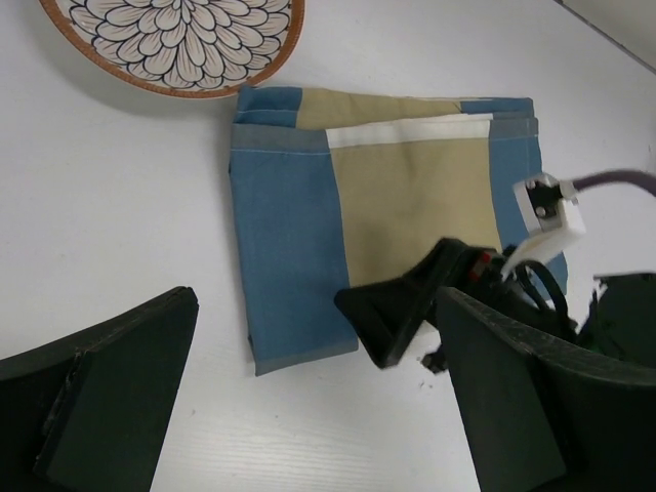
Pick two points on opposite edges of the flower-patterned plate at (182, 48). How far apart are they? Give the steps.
True size ~ 16.1 cm
Opposite edges: (79, 49), (292, 49)
Size in the image = 292 - 79 = 213 px
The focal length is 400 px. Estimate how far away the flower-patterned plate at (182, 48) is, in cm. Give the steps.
Distance from the camera = focal length * true size / size in the image = 400 * 16.1 / 213 = 30.2 cm
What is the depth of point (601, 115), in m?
0.534
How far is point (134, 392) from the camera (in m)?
0.103
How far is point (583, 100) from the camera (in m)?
0.523
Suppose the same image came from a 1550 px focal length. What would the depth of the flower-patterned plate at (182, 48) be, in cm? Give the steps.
Distance from the camera = focal length * true size / size in the image = 1550 * 16.1 / 213 = 117.2 cm
